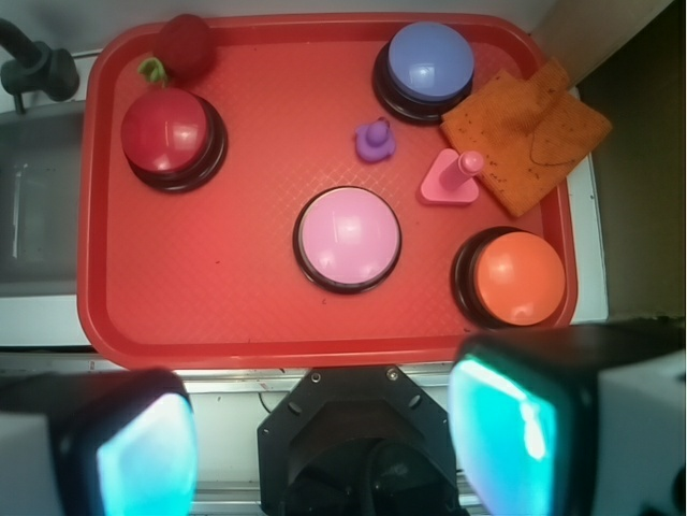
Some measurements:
Query: What's the depth to the pink button at x=346, y=238? Use a full sentence.
Result: In camera coordinates, the pink button at x=346, y=238 has a depth of 264 mm.
Query: What's the range from the camera to the bolt at x=456, y=177? Use a full sentence.
Result: The z-distance from the camera to the bolt at x=456, y=177 is 262 mm.
Query: Where along the depth axis is the point at x=289, y=183, counting from the camera? Use a full sentence.
Result: From the lens, the point at x=289, y=183 is about 300 mm away.
Query: What depth does the camera see the point at x=390, y=17 at? Use a full sentence.
Result: The camera is separated from the point at x=390, y=17 by 303 mm.
Query: Could you estimate how far the point at x=171, y=337 is from the camera? Use a full sentence.
Result: From where the picture was taken, the point at x=171, y=337 is about 287 mm away.
Query: What distance separates the point at x=195, y=53 from the camera? Use a full sentence.
Result: Along the camera's viewing axis, the point at x=195, y=53 is 284 mm out.
